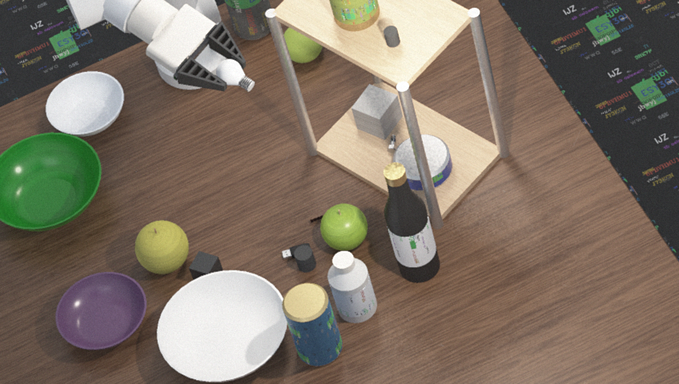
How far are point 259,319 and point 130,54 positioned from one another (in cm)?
58.1

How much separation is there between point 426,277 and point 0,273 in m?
0.65

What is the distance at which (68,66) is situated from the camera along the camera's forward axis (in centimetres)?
518.9

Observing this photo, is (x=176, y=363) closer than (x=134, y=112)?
Yes

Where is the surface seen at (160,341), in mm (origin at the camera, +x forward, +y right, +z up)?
(3890, -257, -214)

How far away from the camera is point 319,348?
12.556 feet

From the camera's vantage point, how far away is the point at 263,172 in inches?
161.28

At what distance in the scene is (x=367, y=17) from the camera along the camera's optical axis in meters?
3.78

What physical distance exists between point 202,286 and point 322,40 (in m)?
0.42

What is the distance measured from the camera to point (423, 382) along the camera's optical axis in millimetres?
3819

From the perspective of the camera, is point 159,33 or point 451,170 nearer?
point 159,33

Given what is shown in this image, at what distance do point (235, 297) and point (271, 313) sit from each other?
0.07m

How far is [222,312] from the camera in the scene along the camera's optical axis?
394.8 cm

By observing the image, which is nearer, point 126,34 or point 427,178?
point 427,178

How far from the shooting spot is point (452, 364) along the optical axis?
12.559ft

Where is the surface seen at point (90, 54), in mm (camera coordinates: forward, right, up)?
(5198, -477, 263)

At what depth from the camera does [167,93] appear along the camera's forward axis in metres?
4.22
